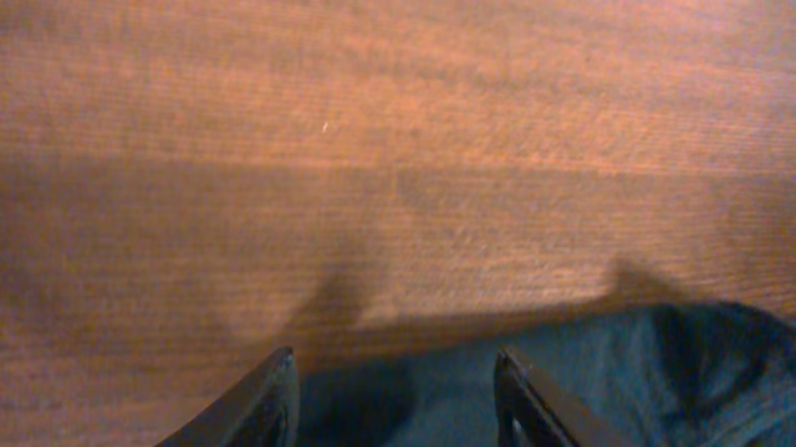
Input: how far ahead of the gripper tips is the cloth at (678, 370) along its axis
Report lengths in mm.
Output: 32 mm
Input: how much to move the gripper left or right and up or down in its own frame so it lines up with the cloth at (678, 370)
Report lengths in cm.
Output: Right by 9.8 cm, down by 3.5 cm
